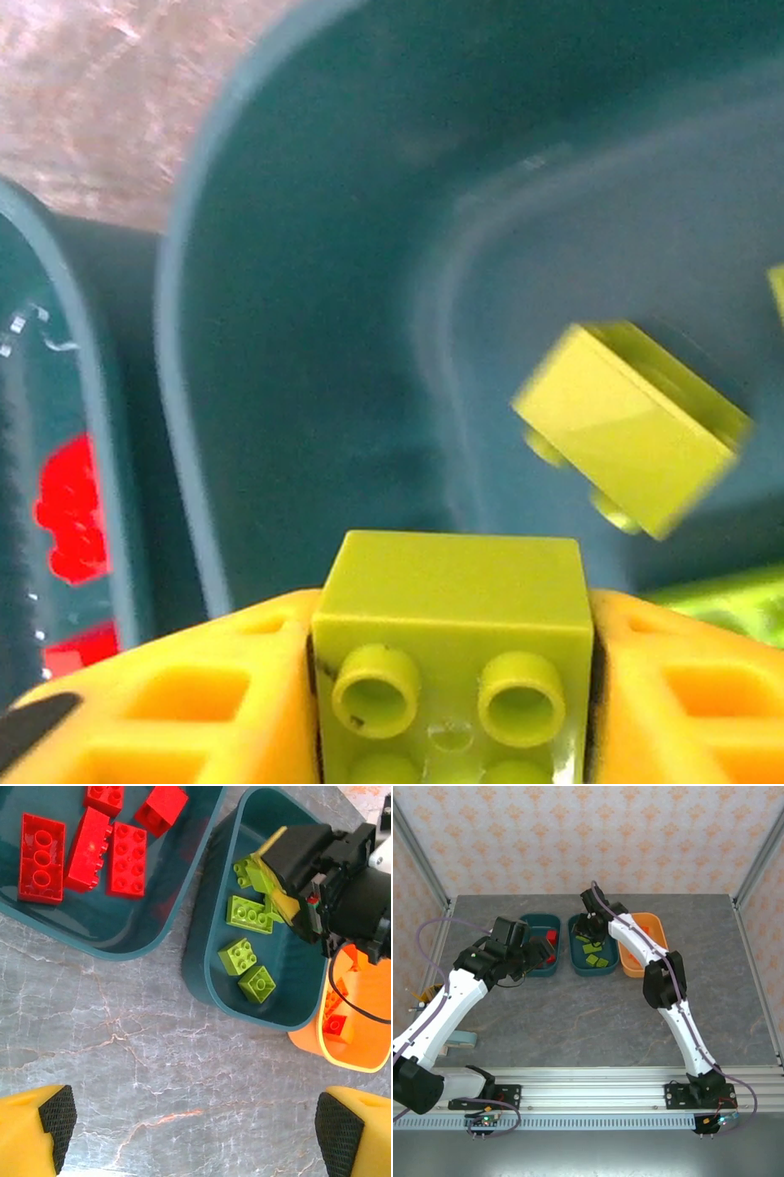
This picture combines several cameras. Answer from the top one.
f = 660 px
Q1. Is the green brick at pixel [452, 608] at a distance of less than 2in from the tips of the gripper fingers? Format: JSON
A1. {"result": true}

